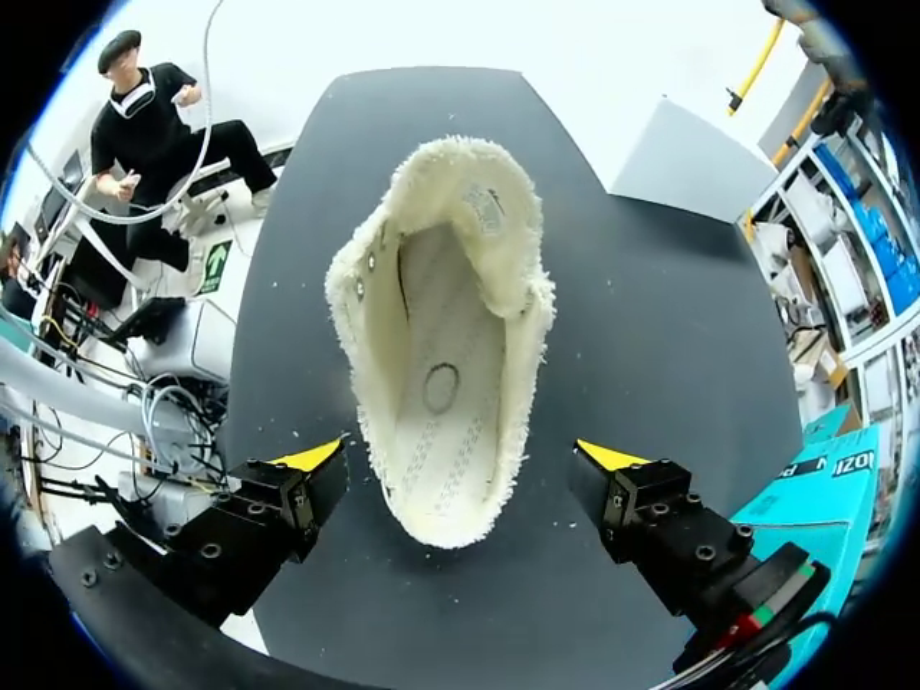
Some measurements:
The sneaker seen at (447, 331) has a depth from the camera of 0.203 m.
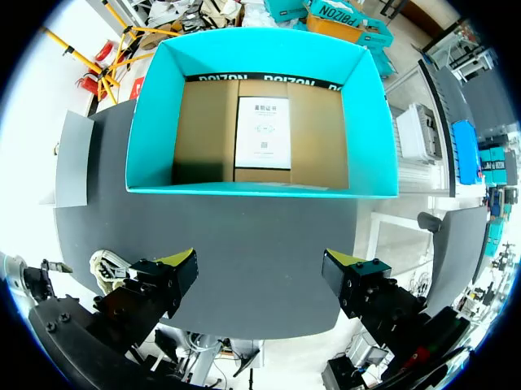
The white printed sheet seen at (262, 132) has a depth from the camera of 0.349 m.
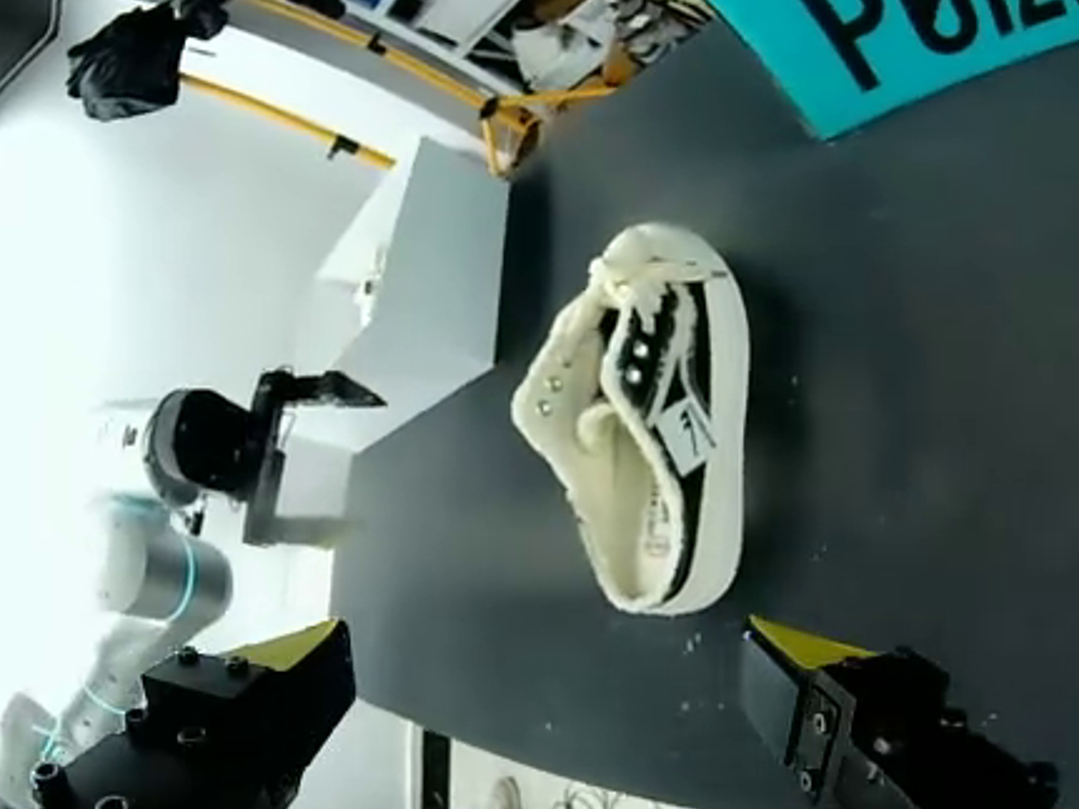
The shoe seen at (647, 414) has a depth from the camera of 0.261 m.
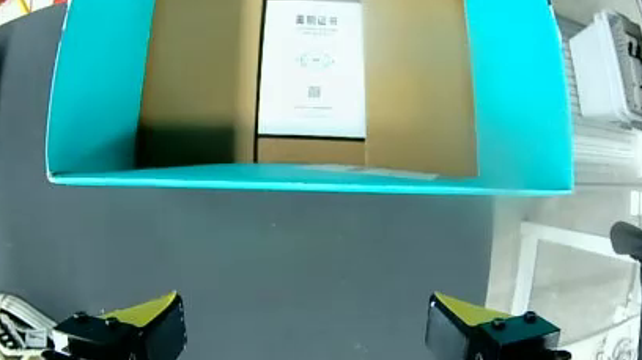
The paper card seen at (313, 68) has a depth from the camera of 0.350 m.
